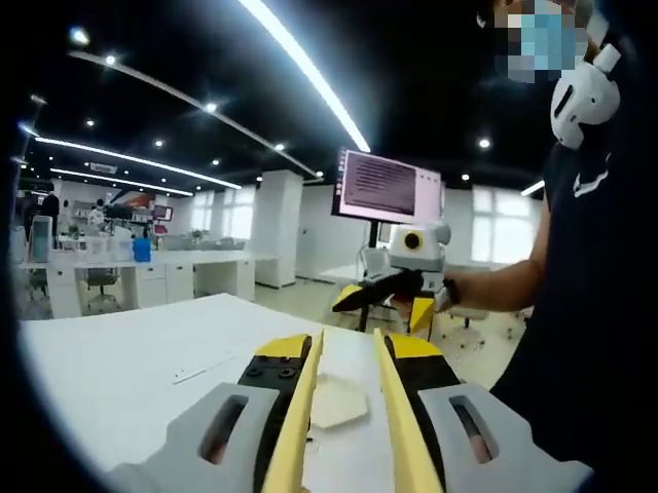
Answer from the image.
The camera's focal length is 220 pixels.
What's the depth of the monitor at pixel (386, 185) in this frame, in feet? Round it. about 3 ft
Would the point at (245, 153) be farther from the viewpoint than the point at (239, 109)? yep
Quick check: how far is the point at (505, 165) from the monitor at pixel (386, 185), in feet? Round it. about 13 ft
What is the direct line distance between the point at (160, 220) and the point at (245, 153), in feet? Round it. about 8 ft
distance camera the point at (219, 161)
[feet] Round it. about 14 ft
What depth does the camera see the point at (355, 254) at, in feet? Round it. about 16 ft
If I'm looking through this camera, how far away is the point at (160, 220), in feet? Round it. about 12 ft
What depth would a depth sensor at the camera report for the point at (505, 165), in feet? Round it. about 11 ft
